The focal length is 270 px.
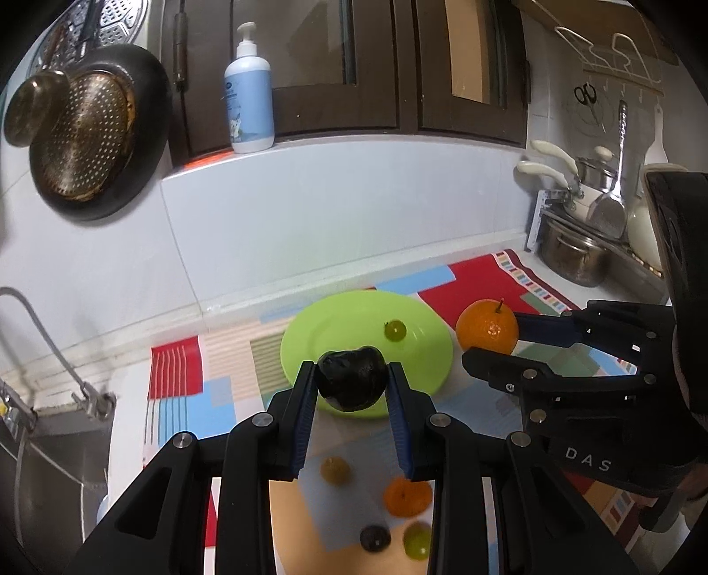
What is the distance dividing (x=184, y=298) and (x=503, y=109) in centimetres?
73.6

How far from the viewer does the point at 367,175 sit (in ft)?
1.166

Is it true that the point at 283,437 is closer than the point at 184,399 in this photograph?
Yes

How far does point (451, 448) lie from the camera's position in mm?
65

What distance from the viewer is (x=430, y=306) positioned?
419 mm

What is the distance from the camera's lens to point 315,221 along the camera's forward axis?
36.6 cm

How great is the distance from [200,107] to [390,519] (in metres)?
0.526

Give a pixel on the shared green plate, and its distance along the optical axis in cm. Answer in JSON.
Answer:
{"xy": [425, 354], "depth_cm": 32.9}

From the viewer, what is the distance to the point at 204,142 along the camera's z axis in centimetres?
29.4

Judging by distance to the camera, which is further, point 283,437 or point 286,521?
point 286,521

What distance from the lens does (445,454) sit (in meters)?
0.064

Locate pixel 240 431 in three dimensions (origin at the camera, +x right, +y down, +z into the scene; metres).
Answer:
(-0.033, 0.040, 0.070)

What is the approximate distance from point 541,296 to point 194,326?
604 millimetres

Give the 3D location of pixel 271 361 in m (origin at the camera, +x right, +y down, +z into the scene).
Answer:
(-0.105, 0.080, 0.340)

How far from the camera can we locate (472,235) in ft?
1.652

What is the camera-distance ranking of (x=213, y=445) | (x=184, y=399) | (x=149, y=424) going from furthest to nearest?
1. (x=184, y=399)
2. (x=149, y=424)
3. (x=213, y=445)

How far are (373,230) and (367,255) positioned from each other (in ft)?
0.145

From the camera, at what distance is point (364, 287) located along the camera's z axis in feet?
1.447
